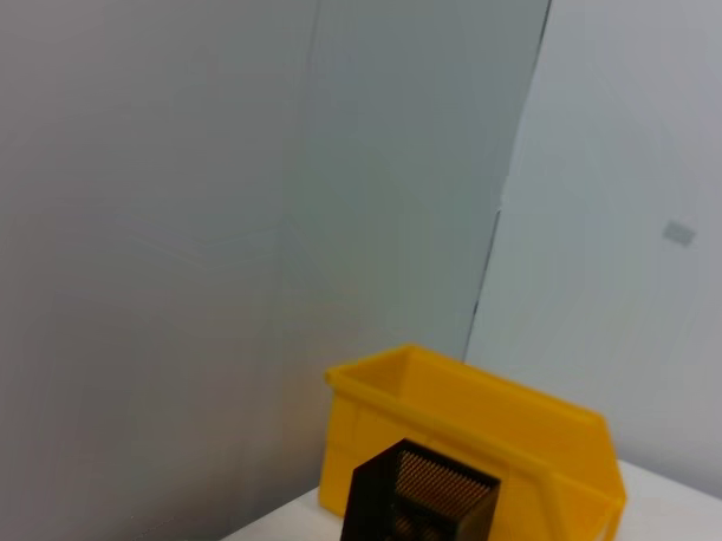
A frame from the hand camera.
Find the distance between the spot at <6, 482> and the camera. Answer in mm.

~415 mm

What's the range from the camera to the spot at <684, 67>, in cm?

~77.5 cm

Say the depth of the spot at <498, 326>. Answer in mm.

~884 mm

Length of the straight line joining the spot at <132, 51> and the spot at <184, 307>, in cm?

~17.1 cm

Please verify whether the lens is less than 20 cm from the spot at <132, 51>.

nope

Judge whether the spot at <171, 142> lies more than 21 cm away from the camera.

yep

